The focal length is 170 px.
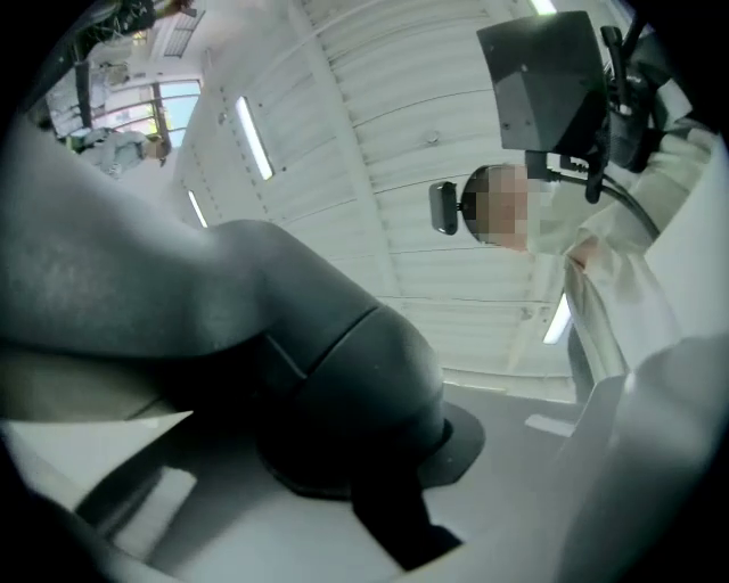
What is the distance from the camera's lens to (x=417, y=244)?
178.2 cm

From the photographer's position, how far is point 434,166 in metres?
1.254

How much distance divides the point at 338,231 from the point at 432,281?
1.313 m

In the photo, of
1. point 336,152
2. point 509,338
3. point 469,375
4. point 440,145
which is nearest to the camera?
point 440,145

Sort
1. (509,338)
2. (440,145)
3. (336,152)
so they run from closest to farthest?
1. (440,145)
2. (336,152)
3. (509,338)

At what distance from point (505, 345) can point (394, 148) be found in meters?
2.820

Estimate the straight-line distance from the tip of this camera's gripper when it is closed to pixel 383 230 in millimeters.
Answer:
1876

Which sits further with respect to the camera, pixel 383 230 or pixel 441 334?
pixel 441 334

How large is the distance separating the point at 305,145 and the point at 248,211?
1.768 meters

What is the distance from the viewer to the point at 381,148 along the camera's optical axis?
4.371 feet

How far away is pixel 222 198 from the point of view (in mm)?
2725

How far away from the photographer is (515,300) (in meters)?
1.583

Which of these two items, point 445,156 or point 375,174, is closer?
point 445,156

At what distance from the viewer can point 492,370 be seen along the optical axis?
2292mm

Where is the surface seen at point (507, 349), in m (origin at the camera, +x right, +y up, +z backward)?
(2.103, -0.889, -2.005)

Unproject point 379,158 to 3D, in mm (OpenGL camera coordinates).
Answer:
(154, 1231, -1399)

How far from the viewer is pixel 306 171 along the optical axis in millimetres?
1757

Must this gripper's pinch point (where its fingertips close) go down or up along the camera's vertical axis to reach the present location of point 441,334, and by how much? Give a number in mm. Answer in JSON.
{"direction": "down", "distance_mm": 642}

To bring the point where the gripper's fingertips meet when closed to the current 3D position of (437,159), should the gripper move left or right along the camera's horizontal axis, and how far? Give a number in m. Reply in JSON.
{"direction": "right", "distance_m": 0.630}

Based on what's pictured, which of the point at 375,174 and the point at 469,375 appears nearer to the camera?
the point at 375,174

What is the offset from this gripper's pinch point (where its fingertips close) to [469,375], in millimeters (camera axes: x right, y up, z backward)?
(1824, -1449, -2395)

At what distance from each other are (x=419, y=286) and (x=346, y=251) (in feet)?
3.443

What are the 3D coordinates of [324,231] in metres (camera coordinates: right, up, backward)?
(-0.529, 0.760, -2.203)

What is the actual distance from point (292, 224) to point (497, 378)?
13.529 ft

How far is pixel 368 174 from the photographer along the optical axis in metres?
1.536

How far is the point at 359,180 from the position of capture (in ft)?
4.934

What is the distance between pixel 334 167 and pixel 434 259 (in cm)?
147.9
